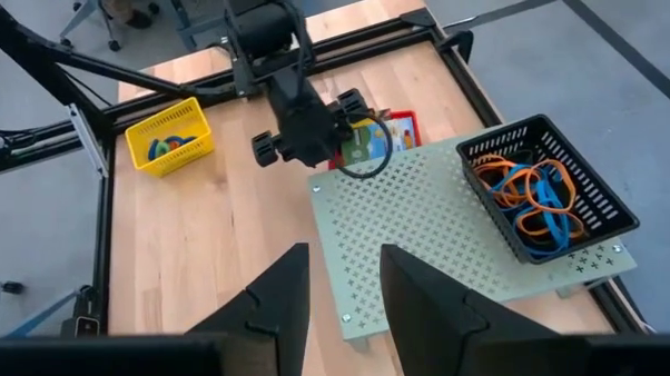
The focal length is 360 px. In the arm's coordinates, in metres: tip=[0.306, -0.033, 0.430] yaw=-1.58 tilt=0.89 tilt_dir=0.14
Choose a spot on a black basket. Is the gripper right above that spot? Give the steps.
Black basket: at (533, 137)
Where the gripper would land: (380, 372)
Error right in the picture ~ 0.206 m
Error up in the picture ~ 0.244 m
Picture right, in the arm's axes = (cos(yaw), sin(yaw)) = (cos(-1.58), sin(-1.58)) = (-0.009, -1.000)
Picture up, in the arm's axes = (-sin(yaw), cos(yaw)) = (1.000, -0.009)
Move = error right * picture right + error up * picture up = 0.206 * (-0.009, -1.000) + 0.244 * (1.000, -0.009) = (0.242, -0.208) m
Goal = tip + move = (0.306, -0.033) + (0.242, -0.208) = (0.548, -0.241) m
Distance to move = sqrt(0.242**2 + (-0.208)**2) = 0.319 m
Lined up (within 0.02 m)? 0.319 >= 0.02, so no
